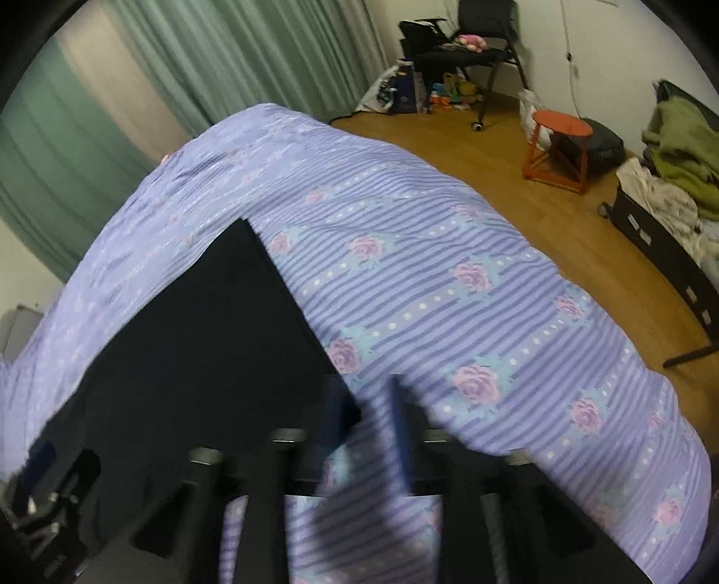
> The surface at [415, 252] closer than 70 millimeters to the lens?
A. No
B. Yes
A. No
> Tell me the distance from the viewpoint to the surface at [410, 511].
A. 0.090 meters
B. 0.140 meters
A. 0.090 meters
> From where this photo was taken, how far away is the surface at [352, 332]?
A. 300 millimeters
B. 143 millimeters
B. 143 millimeters
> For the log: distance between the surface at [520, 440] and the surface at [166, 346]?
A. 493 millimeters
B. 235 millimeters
B. 235 millimeters
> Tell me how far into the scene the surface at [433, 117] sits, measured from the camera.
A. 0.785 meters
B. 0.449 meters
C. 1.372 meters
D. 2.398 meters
C. 1.372 meters
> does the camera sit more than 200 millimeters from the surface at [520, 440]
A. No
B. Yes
A. No
